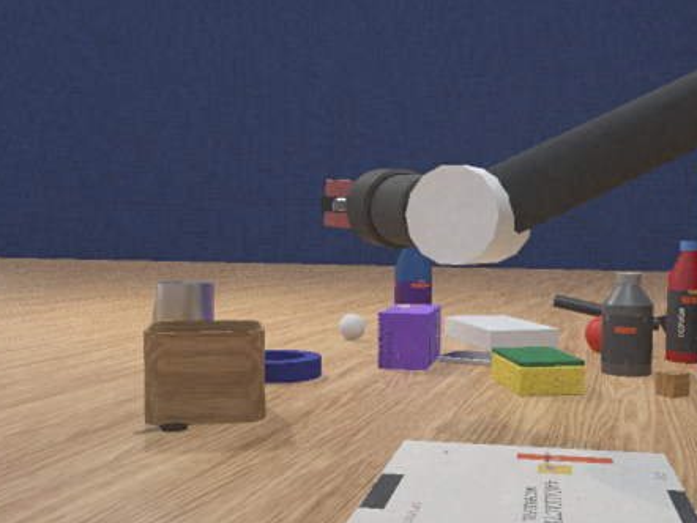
* **the cube at (672, 383) depth estimate:** 84.0 cm.
* **dist the bottle at (685, 306) to the point at (163, 421):** 71.6 cm.
* **the point at (672, 347) depth from viewpoint:** 109.1 cm.
